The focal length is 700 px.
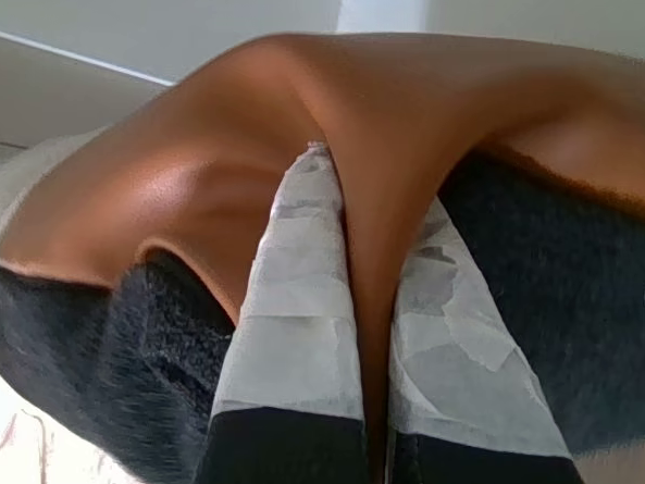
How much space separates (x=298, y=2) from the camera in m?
0.67

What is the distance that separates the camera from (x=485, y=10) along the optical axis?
58.3 cm

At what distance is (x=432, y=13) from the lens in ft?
2.07

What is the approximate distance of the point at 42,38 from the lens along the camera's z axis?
1.795ft

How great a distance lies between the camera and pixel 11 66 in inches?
21.65
